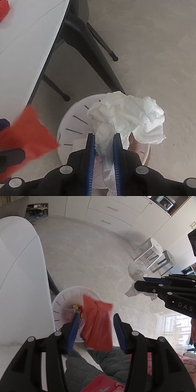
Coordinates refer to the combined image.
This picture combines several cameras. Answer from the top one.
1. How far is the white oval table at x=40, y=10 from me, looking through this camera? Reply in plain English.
The image puts the white oval table at x=40, y=10 at a depth of 310 mm.
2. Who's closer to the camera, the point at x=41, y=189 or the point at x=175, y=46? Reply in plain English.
Weighing the point at x=41, y=189 against the point at x=175, y=46 for camera distance, the nearer is the point at x=41, y=189.
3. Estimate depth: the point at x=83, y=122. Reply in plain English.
In this image, the depth of the point at x=83, y=122 is roughly 526 mm.
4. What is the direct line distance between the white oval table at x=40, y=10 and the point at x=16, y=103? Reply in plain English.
The distance from the white oval table at x=40, y=10 to the point at x=16, y=103 is 211 mm.
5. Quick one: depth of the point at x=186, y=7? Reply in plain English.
The estimated depth of the point at x=186, y=7 from the camera is 1069 mm.
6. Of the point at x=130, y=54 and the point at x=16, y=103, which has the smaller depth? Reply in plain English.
Depth-wise, of the point at x=130, y=54 and the point at x=16, y=103, the nearer is the point at x=16, y=103.
